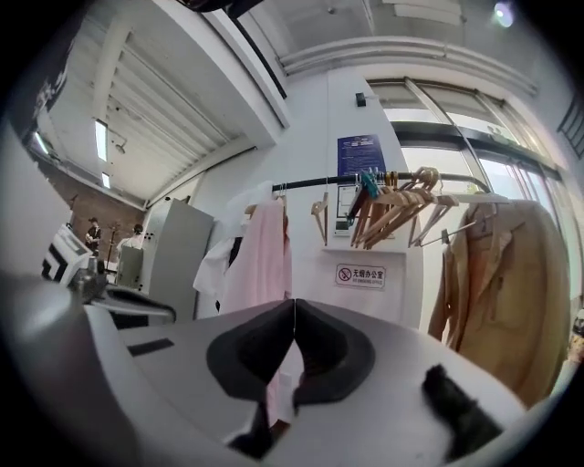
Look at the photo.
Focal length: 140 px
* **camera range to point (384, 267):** 59.3 cm
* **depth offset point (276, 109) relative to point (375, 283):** 55.9 cm
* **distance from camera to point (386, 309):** 53.2 cm
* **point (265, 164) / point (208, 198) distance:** 87.0 cm
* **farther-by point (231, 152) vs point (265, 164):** 34.8 cm
